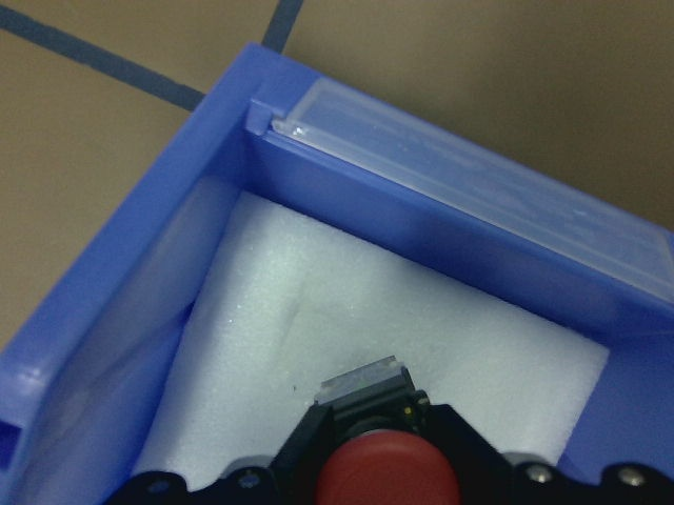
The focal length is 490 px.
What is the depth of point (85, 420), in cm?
12.5
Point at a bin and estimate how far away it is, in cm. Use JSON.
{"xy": [281, 134], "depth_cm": 15.9}
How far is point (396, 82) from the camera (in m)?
0.22
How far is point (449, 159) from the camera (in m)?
0.17
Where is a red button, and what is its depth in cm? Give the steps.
Position in the image: (380, 467)
Edge pixels: (323, 467), (451, 467)
Size in pixels = 451 - 323 = 128 px
True size ≈ 3.2 cm
Depth = focal length · true size / size in pixels = 490 · 3.2 / 128 = 12.2 cm
